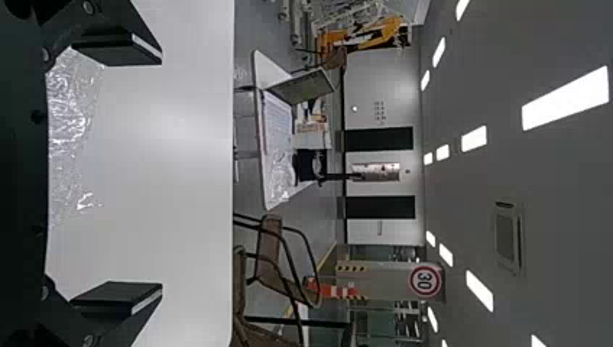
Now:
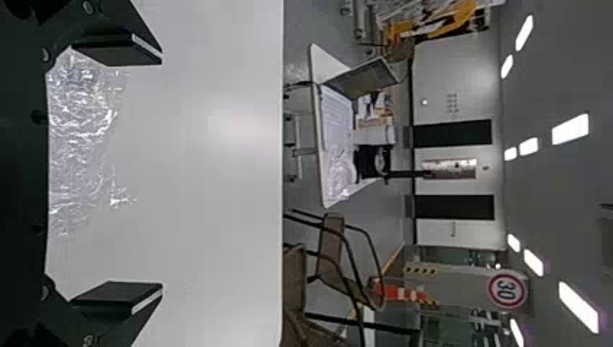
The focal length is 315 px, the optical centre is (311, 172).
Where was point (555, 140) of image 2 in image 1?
[464, 148]
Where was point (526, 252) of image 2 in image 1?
[441, 246]
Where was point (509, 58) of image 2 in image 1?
[427, 73]
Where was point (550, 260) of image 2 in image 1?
[458, 252]
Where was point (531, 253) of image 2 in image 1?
[444, 247]
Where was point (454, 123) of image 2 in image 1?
[381, 129]
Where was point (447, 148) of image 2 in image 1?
[374, 152]
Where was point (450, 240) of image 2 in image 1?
[377, 238]
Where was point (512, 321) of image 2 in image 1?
[429, 309]
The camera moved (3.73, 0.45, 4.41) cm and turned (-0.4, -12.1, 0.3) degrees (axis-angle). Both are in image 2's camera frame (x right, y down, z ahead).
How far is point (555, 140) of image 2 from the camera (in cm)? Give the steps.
Match in image 1: (464, 148)
Lens distortion: small
Without the rotation = (464, 148) rotated by (0.4, 12.1, -0.3) degrees = (557, 141)
Shift in x = 557 - 555 = 2 px, too small to triangulate
Depth by eye ≈ 480.3 cm
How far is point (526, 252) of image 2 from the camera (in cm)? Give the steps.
Match in image 1: (441, 246)
Lens distortion: small
Without the rotation = (441, 246) rotated by (0.4, 12.1, -0.3) degrees = (528, 252)
Shift in x = 528 - 526 = 2 px, too small to triangulate
Depth by eye ≈ 670.2 cm
